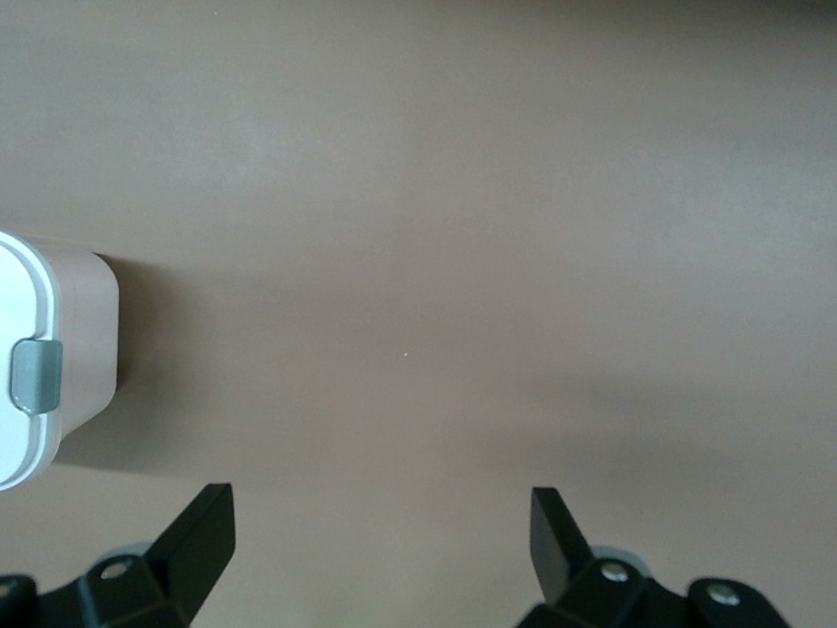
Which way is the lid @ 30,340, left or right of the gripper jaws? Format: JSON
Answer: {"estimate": "left"}
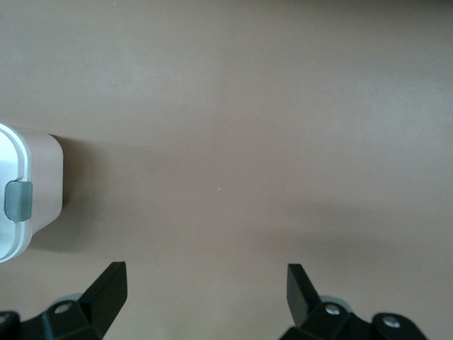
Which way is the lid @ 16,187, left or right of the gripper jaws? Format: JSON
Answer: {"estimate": "left"}
